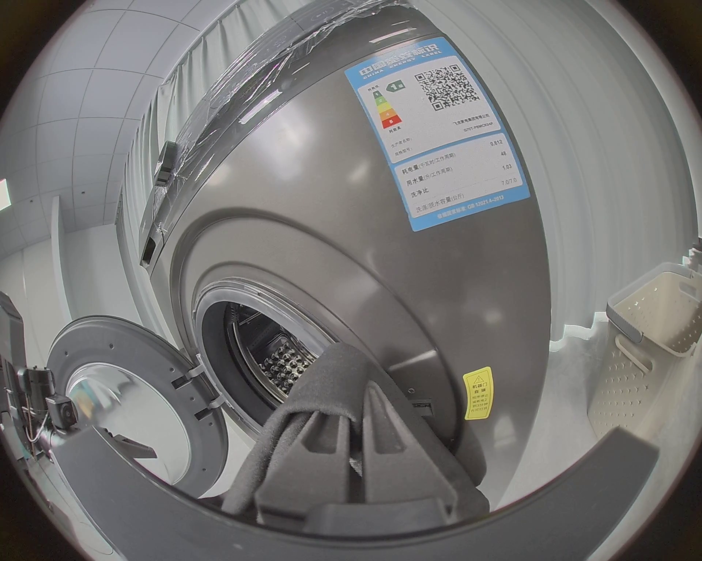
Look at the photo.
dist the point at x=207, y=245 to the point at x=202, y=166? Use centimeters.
8.4 cm.
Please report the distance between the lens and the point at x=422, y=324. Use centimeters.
11.3 cm.
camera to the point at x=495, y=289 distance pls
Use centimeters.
8.9 cm.
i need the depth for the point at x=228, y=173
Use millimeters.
131 mm.
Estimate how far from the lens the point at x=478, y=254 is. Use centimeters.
8.8 cm.
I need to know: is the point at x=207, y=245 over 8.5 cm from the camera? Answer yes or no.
Yes.
